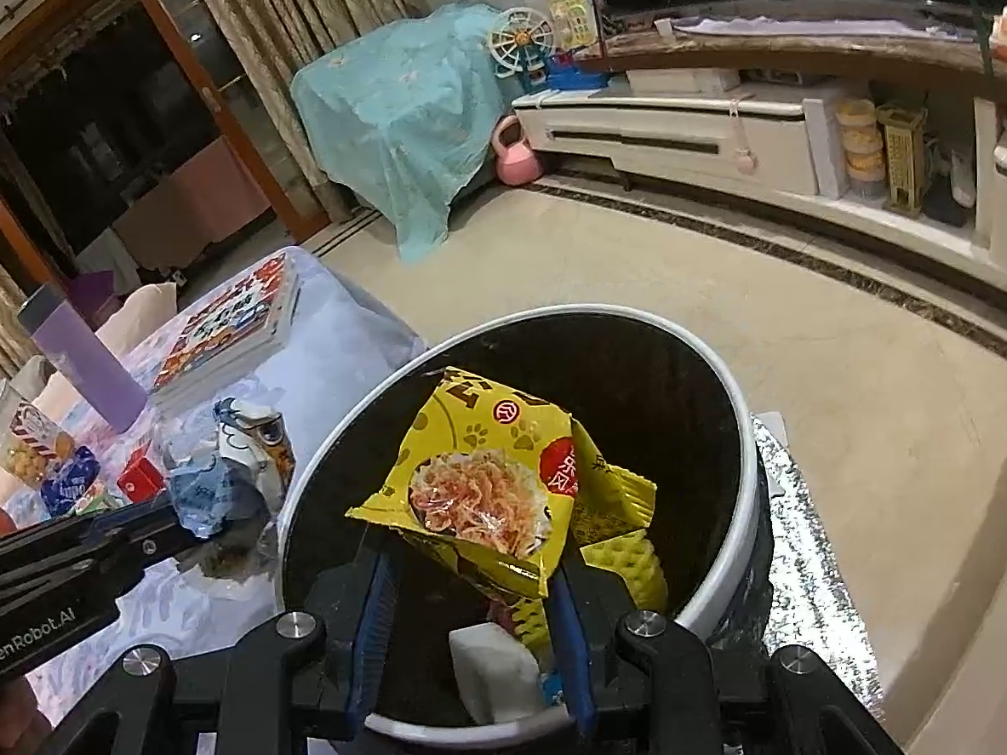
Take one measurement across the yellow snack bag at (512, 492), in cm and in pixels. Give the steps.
Real span ~ 4.2 cm
Edges: (464, 577), (561, 409)
Span in pixels = sqrt((561 - 464)**2 + (577 - 409)**2) = 194 px
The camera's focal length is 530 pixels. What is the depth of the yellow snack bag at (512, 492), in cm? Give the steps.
Distance = focal length * real span / span in pixels = 530 * 4.2 / 194 = 11.5 cm
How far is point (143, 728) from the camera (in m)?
0.050
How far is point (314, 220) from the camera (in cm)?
273.3
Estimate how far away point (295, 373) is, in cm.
40.1
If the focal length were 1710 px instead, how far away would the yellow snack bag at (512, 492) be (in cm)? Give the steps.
Distance = focal length * real span / span in pixels = 1710 * 4.2 / 194 = 37.0 cm
